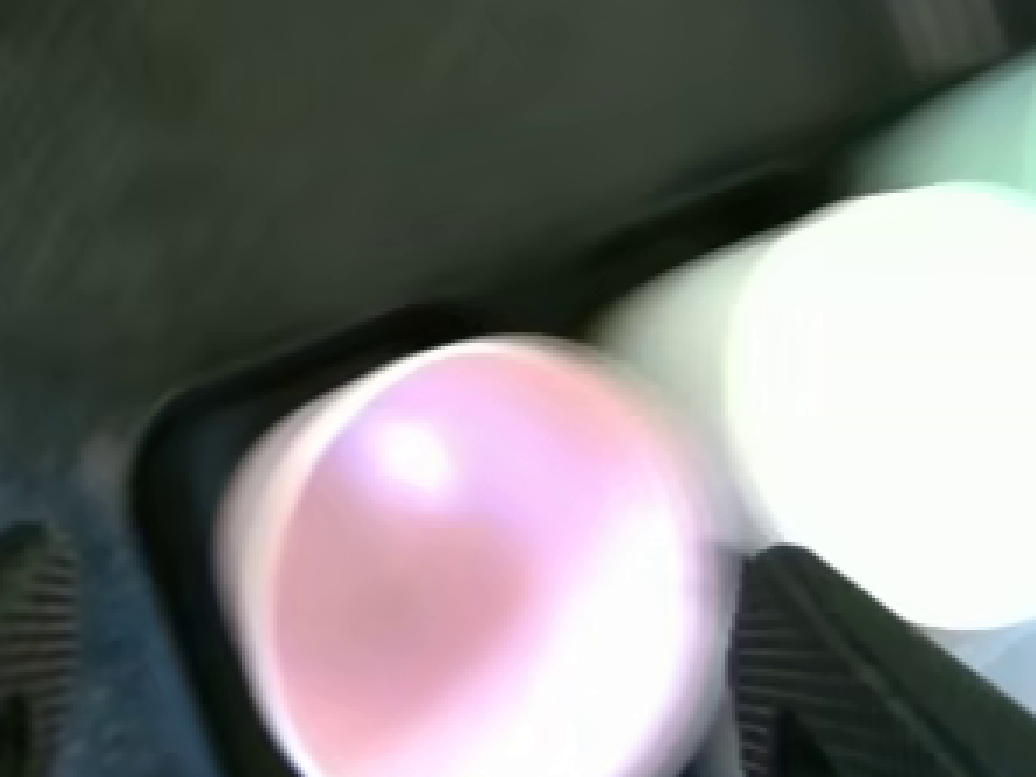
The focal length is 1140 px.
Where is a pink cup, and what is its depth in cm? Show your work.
Pixel: (470, 596)
Edge pixels: (254, 681), (709, 530)
Size in the image = √((709 - 254)² + (681 - 530)²) = 479 px
True size ≈ 8.1 cm
Distance from the camera = focal length × true size / size in the image = 1140 × 8.1 / 479 = 19.3 cm
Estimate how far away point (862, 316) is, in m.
0.219
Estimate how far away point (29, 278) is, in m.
0.252
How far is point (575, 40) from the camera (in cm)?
30.5
